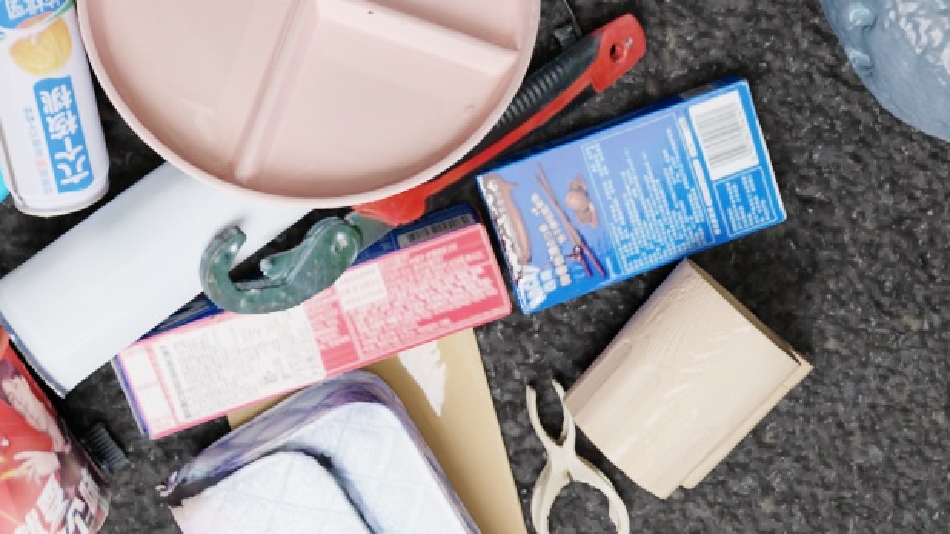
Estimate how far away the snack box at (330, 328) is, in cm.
76.1
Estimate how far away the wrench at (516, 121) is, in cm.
73.2
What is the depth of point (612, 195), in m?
0.77
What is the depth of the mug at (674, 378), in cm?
77.9
